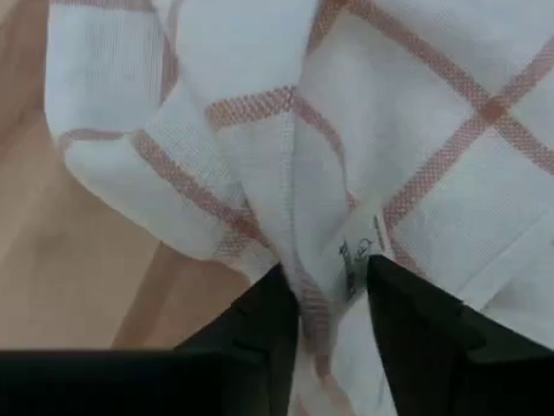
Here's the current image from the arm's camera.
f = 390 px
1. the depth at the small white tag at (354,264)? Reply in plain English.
From the look of it, the small white tag at (354,264) is 109 millimetres from the camera.
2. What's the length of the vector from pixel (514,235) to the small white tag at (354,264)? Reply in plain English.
The direct distance between pixel (514,235) and the small white tag at (354,264) works out to 54 millimetres.
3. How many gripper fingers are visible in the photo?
Two gripper fingers are visible.
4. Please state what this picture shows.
The picture shows a crumpled white cloth with reddish-brown checked lines lying on a tan and brown surface, with black gripper fingers in front of it.
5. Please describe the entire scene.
A white cloth with a reddish-brown checked pattern lies in folds over a tan and brown surface. A small white tag with dark markings is visible on the cloth near the centre of the lower half. The dark fingers of a gripper extend into view from the bottom of the photo.
